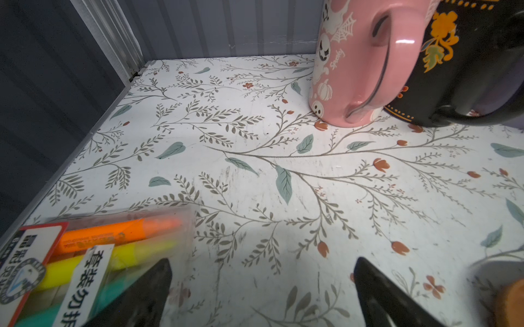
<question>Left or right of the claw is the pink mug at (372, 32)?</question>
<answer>right</answer>
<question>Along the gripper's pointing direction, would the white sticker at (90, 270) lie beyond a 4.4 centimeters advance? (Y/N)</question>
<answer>N</answer>
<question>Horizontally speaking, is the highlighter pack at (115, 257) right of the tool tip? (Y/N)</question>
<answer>N</answer>
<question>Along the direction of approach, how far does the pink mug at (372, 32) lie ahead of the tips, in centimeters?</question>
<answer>~10.5 centimeters</answer>
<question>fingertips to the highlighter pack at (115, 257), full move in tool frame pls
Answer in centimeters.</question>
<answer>left 10.0 centimeters / down 2.3 centimeters / forward 2.6 centimeters</answer>
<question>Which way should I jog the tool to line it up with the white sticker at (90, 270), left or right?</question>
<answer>left</answer>
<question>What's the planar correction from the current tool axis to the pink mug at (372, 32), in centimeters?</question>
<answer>right 8.6 centimeters / up 10.9 centimeters</answer>
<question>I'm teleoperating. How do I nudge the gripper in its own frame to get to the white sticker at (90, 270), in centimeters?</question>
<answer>left 11.3 centimeters / down 2.6 centimeters / forward 1.9 centimeters</answer>
